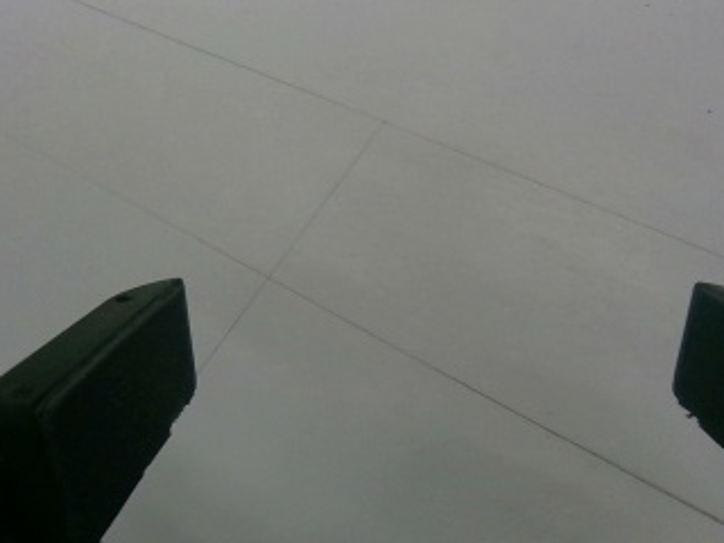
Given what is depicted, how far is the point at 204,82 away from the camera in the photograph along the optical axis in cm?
25.8

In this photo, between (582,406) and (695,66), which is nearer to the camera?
(582,406)

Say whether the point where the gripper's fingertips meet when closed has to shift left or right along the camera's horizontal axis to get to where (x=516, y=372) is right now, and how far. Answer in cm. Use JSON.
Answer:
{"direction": "right", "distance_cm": 4.2}

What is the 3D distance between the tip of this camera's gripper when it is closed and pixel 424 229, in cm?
9.8

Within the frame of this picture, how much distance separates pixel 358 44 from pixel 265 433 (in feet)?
0.650

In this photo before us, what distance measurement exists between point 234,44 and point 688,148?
0.232 meters

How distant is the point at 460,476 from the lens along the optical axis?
0.539ft

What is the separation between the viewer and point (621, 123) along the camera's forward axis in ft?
0.715

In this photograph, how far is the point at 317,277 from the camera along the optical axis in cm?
20.2

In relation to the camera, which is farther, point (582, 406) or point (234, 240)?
point (234, 240)

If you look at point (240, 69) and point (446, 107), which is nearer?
point (446, 107)

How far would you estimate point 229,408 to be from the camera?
18.4cm

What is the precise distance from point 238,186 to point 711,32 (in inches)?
9.63

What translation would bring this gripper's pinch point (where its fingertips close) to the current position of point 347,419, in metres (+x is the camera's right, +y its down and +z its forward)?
(-0.019, 0.047, 0.065)

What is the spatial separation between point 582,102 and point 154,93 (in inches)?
8.42

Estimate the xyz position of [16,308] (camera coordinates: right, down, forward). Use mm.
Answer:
(-145, 16, 213)

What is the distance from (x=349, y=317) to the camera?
0.193 meters

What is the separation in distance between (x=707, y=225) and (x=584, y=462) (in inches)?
4.32

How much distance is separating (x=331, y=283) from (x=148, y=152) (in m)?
0.118

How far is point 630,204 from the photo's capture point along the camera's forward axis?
0.199 metres

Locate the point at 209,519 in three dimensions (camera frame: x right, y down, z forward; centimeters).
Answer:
(-5.1, 8.4, 16.8)

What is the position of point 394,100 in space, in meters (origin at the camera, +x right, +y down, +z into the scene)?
(0.016, -0.083, 0.239)

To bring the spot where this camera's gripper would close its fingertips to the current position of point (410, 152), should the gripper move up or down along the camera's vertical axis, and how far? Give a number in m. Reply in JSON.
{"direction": "up", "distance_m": 0.061}

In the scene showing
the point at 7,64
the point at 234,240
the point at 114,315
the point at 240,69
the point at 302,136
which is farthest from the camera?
the point at 7,64

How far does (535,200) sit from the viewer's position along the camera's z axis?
0.206 meters

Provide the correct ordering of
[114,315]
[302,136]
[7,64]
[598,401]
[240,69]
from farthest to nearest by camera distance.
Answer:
[7,64] > [240,69] > [302,136] > [598,401] > [114,315]

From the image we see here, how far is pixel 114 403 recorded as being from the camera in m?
0.070
